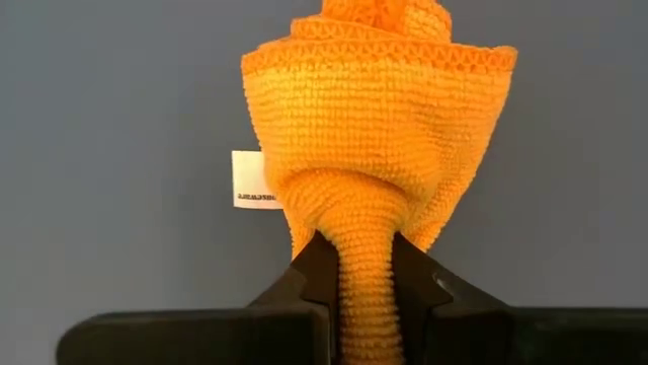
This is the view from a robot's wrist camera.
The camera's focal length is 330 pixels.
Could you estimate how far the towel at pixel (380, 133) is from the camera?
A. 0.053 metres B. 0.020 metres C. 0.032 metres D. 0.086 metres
D.
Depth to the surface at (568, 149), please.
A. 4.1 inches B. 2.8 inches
A.
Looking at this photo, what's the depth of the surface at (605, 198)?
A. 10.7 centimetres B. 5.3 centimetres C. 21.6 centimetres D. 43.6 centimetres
A.
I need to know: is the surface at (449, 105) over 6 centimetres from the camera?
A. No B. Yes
B.
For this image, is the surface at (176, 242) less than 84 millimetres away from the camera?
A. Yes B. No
B.
